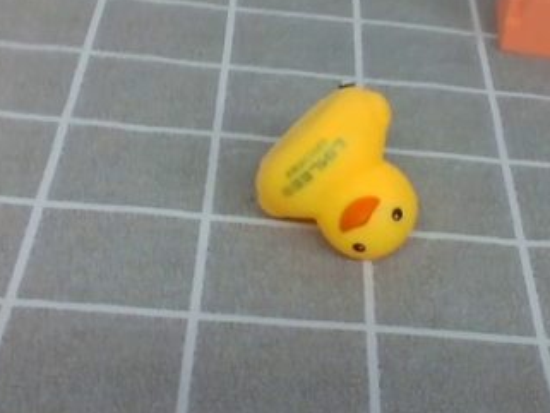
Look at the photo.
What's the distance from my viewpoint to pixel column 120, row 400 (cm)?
26.6
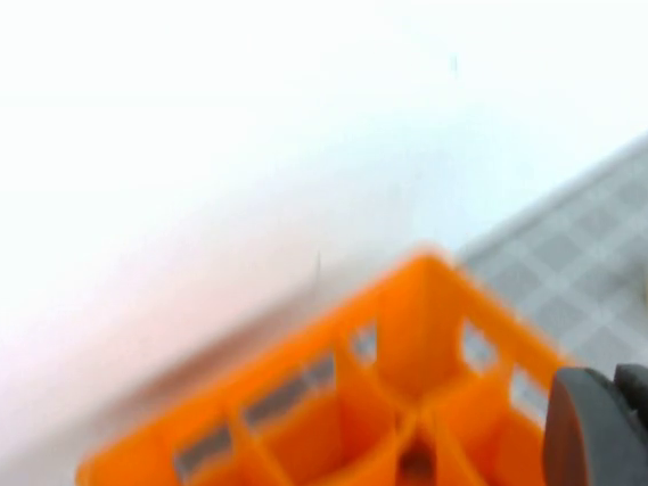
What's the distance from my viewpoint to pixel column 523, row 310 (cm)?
52.6
